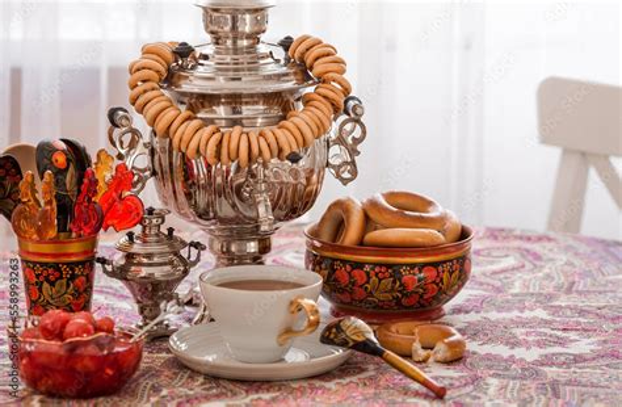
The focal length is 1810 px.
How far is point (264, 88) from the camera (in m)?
1.614
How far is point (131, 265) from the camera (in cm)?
159.8
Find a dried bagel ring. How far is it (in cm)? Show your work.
Pixel: (423, 340)
Endpoints: (377, 334), (465, 347)
Apparent size = √((465 - 377)² + (347 - 334)²) = 89 px
Physical size ≈ 7.7 cm
Depth = focal length × physical size / apparent size = 1810 × 7.7 / 89 = 156.6 cm
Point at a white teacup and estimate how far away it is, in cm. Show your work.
Pixel: (261, 307)
Endpoints: (206, 305), (318, 311)
Apparent size = √((318 - 206)² + (311 - 305)²) = 112 px
Physical size ≈ 9.2 cm
Depth = focal length × physical size / apparent size = 1810 × 9.2 / 112 = 148.7 cm
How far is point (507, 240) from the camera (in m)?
2.021
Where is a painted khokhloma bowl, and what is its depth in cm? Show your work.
Pixel: (390, 277)
Endpoints: (306, 267), (467, 278)
Apparent size = √((467 - 306)² + (278 - 267)²) = 161 px
Physical size ≈ 14.8 cm
Depth = focal length × physical size / apparent size = 1810 × 14.8 / 161 = 166.4 cm
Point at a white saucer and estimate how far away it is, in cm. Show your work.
Pixel: (225, 365)
Endpoints: (171, 349), (344, 361)
Apparent size = √((344 - 171)² + (361 - 349)²) = 173 px
Physical size ≈ 14.7 cm
Depth = focal length × physical size / apparent size = 1810 × 14.7 / 173 = 153.8 cm
